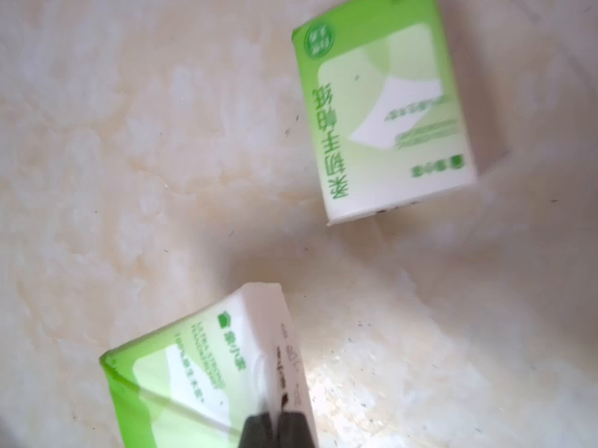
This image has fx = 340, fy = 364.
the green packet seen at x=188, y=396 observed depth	0.101 m
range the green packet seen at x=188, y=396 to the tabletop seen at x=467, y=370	0.110 m
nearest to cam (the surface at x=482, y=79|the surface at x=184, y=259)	the surface at x=482, y=79
